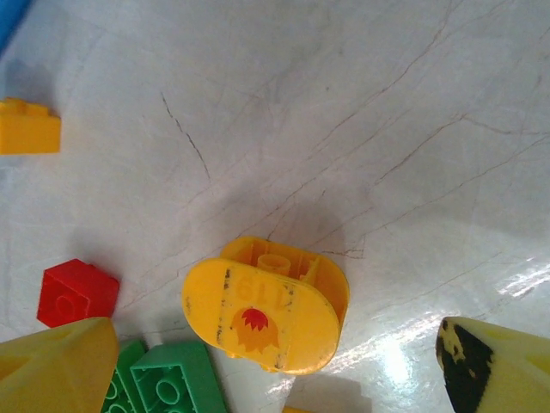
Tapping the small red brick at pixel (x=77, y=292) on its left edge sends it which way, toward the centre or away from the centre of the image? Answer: toward the centre
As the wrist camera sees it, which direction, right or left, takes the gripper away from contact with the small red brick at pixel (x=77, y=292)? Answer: right
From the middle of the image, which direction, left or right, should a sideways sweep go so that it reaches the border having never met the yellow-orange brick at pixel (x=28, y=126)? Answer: right
